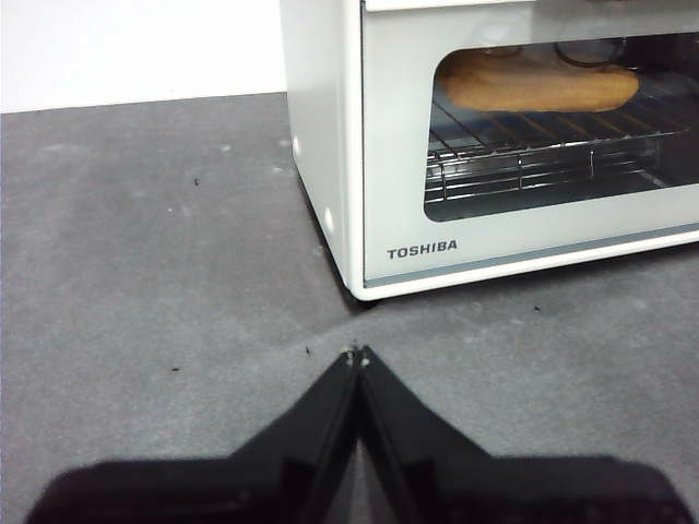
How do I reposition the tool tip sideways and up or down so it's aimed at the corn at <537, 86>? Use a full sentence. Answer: To line the gripper up with the corn at <537, 86>, it should move 0.12m right and 0.06m up.
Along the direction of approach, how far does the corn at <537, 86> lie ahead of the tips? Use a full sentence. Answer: Looking down the gripper's axis, the fingertips are behind the corn at <537, 86> by 0.25m.
